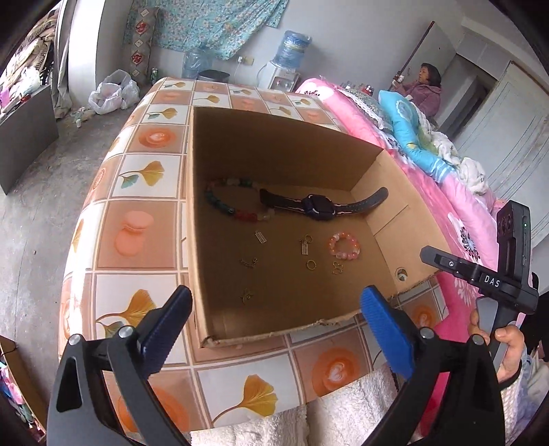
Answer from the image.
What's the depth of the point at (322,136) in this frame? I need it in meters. Approximately 0.246 m.
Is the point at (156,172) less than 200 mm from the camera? no
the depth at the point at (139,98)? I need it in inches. That's 42.7 in.
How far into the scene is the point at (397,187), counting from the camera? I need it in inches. Roughly 11.0 in from the viewpoint.
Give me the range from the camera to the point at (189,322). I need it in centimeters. Close to 17.5 cm.
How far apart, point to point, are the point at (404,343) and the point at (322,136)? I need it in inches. Looks like 9.8 in.
